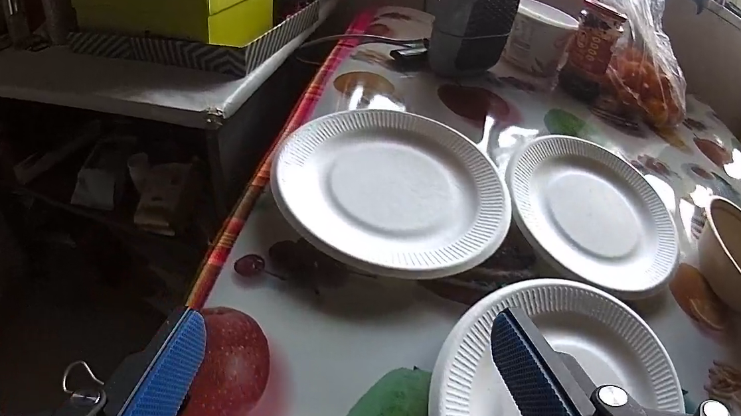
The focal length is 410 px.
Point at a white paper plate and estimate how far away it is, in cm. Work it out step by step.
Pixel: (389, 192)
Opposite edges: (272, 167), (509, 217)
Size in pixels = √((509 - 272)² + (217 - 167)²) = 242 px
Actual size ≈ 17.1 cm
Depth = focal length × actual size / size in pixels = 410 × 17.1 / 242 = 29.0 cm
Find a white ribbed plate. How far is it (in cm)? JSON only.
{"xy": [592, 215], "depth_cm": 29.7}
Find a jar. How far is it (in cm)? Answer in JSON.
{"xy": [581, 78], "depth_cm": 46.4}
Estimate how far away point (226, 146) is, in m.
0.455
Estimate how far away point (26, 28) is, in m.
0.498
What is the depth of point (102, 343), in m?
0.779
